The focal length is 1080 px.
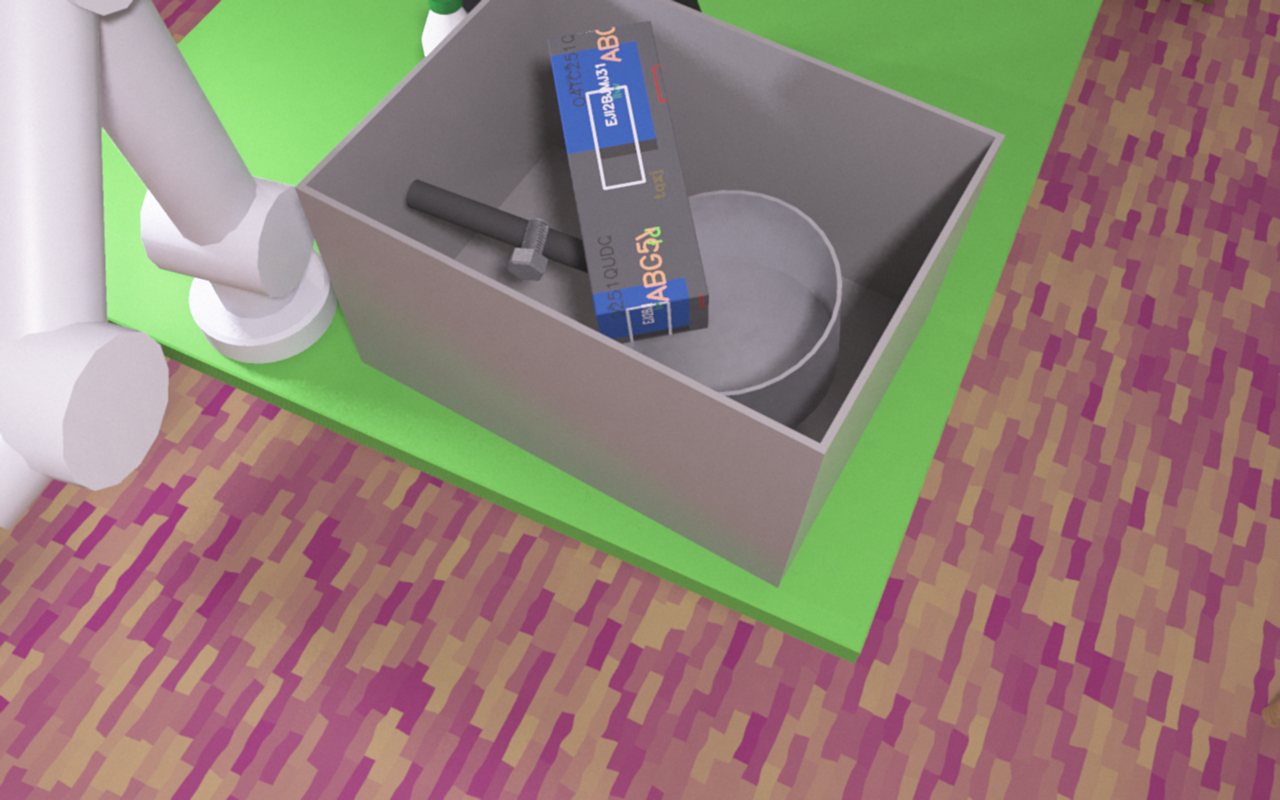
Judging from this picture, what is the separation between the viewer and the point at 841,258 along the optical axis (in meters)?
0.955

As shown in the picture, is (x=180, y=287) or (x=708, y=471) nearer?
(x=708, y=471)

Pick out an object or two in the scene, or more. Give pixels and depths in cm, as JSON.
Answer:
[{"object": "bolt", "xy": [530, 252], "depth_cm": 76.7}]

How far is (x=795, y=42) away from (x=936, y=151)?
0.384 metres

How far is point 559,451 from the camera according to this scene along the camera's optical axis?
844 mm

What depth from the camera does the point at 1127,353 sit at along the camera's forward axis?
177.6cm

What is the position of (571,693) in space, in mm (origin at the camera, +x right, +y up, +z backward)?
(-94, -403, -1476)

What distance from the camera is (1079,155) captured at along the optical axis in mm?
2000

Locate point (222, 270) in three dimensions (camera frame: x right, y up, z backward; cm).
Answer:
(-32.0, 9.9, -82.5)

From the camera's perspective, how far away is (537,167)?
3.396ft

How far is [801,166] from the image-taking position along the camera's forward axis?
0.893m

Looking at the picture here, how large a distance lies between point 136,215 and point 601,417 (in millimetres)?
537

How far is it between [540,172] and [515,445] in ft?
0.970

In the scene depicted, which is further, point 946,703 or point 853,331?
point 946,703

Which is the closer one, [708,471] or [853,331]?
[708,471]

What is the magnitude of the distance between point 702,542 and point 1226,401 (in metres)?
1.273

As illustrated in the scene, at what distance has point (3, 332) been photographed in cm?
55.8

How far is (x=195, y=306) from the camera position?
907 millimetres
